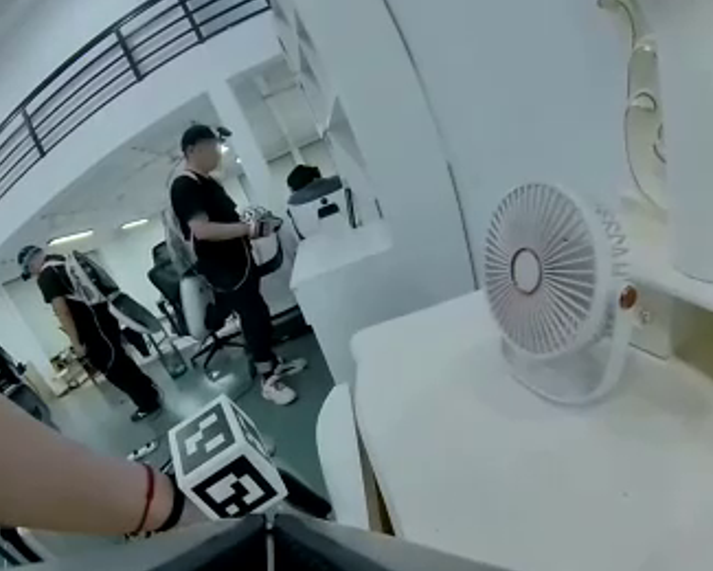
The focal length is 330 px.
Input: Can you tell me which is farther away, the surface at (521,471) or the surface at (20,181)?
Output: The surface at (20,181) sits farther back.
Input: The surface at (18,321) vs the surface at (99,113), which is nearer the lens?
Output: That would be the surface at (99,113).
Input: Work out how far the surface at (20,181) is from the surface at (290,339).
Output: approx 3.6m
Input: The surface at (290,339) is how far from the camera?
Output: About 2.7m from the camera.
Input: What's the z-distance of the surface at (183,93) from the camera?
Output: 2.8m from the camera.
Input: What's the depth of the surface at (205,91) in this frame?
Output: Looks like 2.8m.
